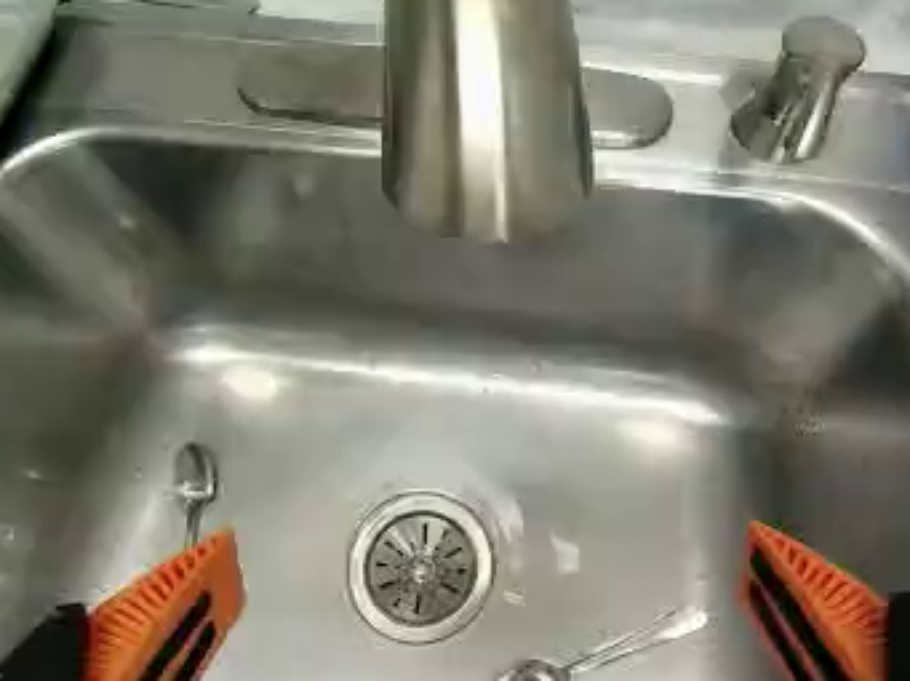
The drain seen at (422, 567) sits 49.8 centimeters from the camera.
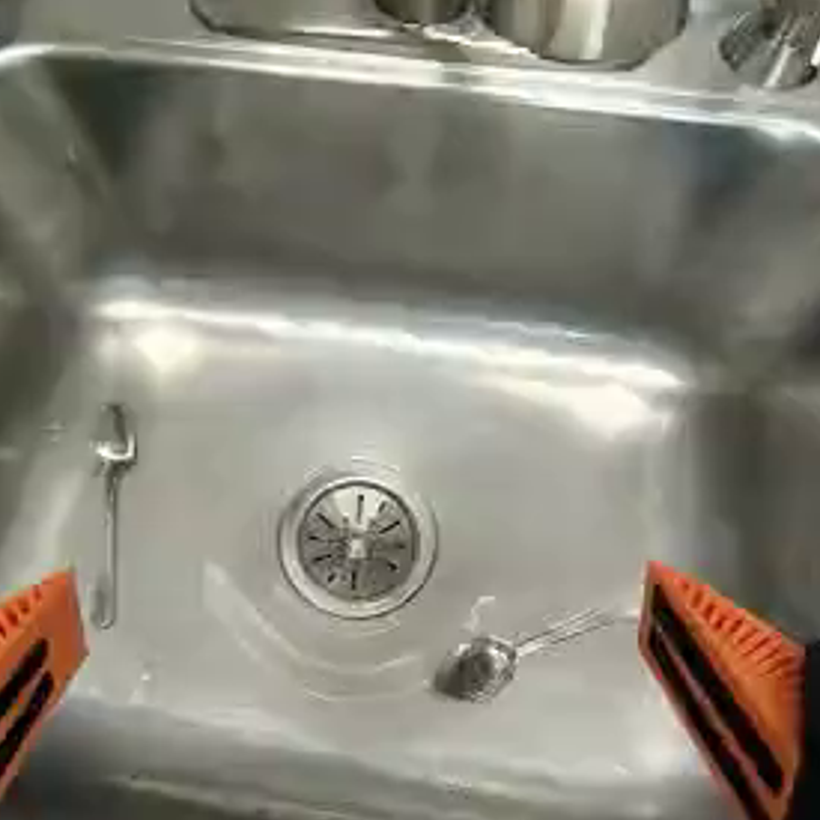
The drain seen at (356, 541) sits 51.4 centimeters from the camera.
